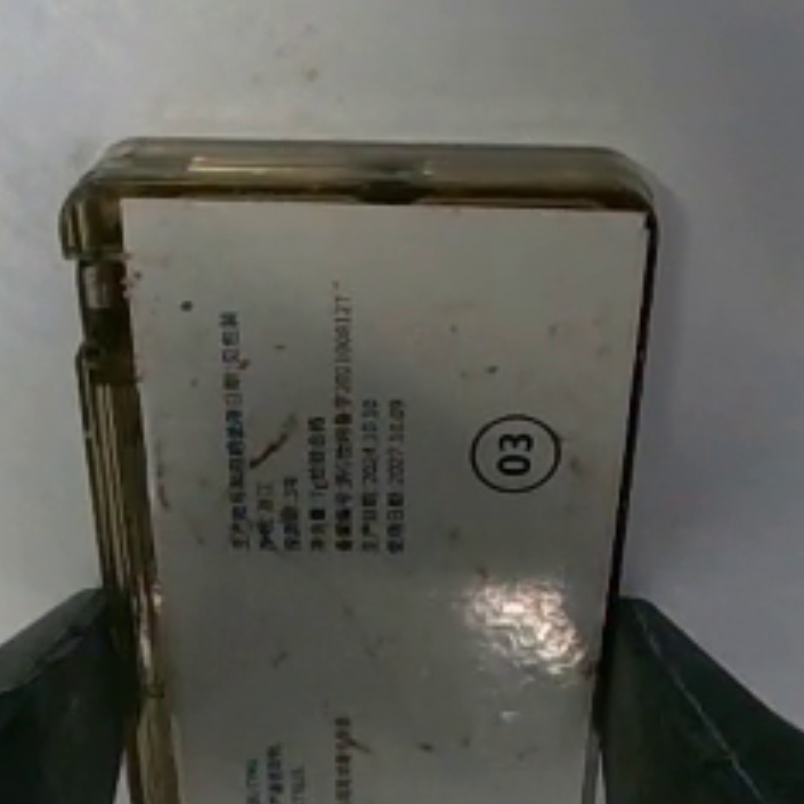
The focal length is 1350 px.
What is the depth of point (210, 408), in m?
0.12
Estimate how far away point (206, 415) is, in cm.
12.4
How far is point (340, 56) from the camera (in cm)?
11.8
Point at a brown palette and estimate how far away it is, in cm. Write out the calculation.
Position in the image: (367, 778)
Edges: (119, 624), (604, 635)
Size in the image = sqrt((604 - 119)^2 + (635 - 624)^2) = 485 px
Actual size ≈ 5.0 cm
Distance = focal length * actual size / size in the image = 1350 * 5.0 / 485 = 13.9 cm
